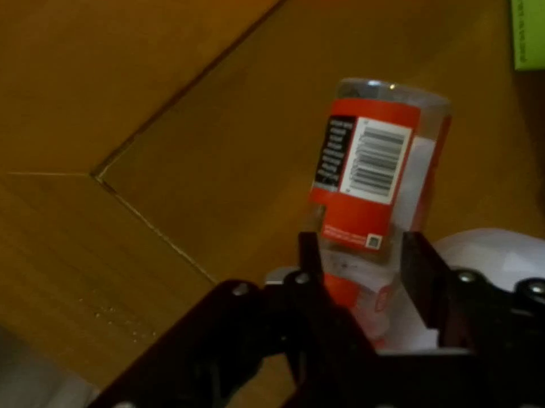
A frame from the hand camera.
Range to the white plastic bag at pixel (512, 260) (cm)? 20.1 cm.
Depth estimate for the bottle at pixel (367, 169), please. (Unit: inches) 6.3 in.
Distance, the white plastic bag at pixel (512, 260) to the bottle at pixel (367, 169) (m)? 0.099 m.
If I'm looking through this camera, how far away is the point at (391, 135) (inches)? 6.2 in.
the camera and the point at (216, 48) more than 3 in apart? Yes.
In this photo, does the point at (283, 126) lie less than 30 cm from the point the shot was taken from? Yes.
